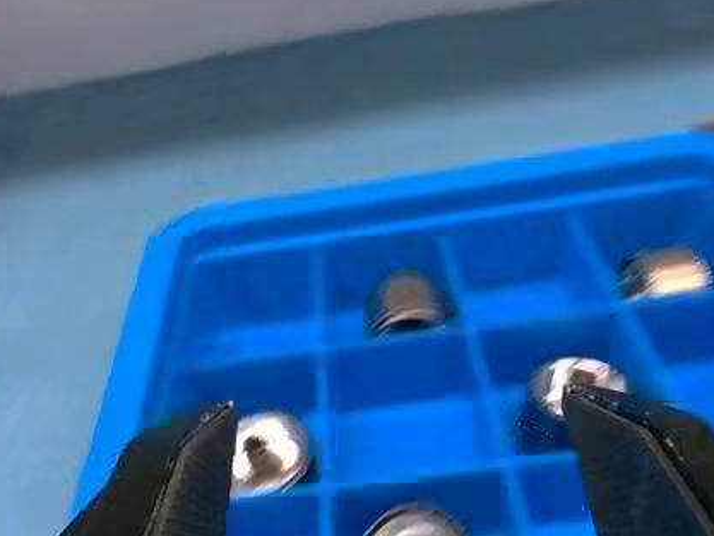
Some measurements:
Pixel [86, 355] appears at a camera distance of thirty-one centimetres.
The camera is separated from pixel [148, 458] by eight centimetres.
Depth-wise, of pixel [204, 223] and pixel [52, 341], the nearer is pixel [204, 223].
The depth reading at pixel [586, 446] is ten centimetres.
